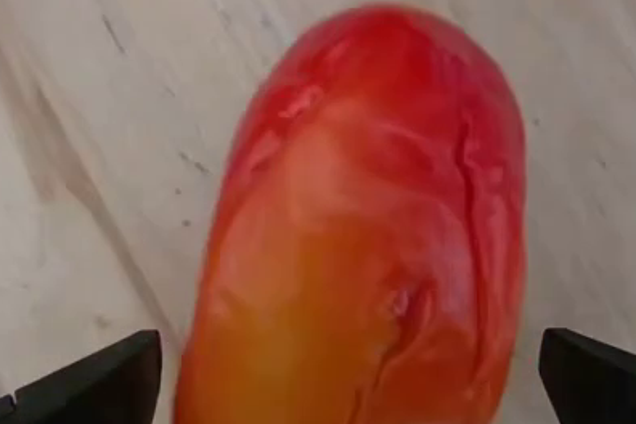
Operator: how to center the jaws on the larger orange-red oblong fruit near (344, 259)? left or right, up or down, how much
Report lengths in metres. Reply in plain English.
Robot: The alignment correction needed for the larger orange-red oblong fruit near (344, 259) in the gripper's frame is 0.00 metres to the left and 0.03 metres up.
